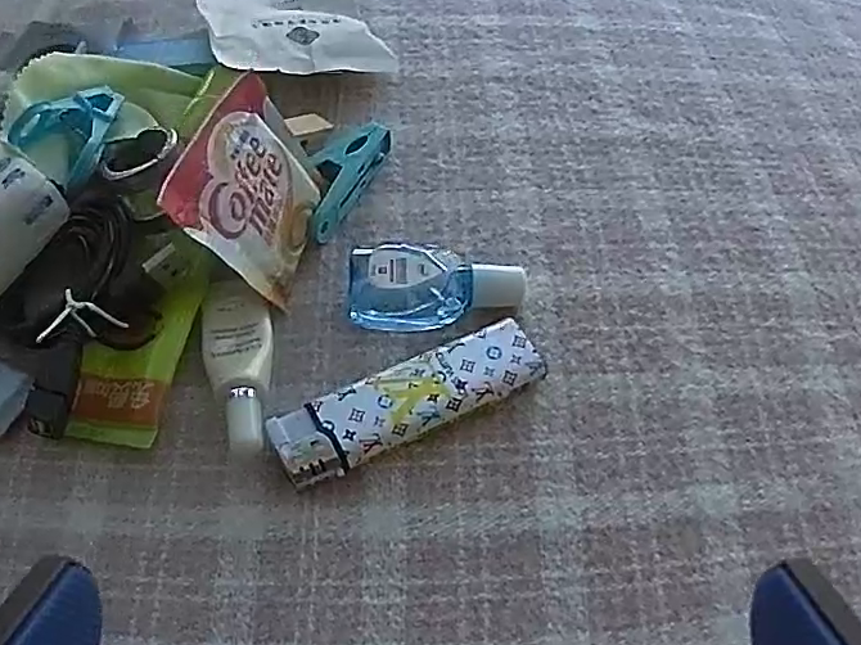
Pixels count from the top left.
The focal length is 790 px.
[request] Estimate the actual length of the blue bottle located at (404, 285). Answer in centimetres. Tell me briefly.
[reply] Somewhere around 5.5 centimetres.
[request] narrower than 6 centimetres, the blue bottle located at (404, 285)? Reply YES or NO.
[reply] YES
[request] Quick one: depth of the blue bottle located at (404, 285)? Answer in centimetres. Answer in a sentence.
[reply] That's 24.3 centimetres.
